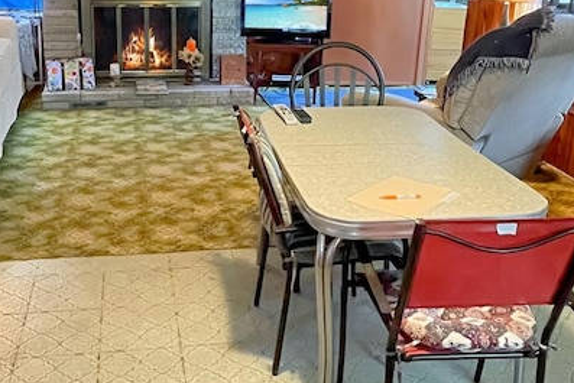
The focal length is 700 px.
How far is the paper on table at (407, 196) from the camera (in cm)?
211.5
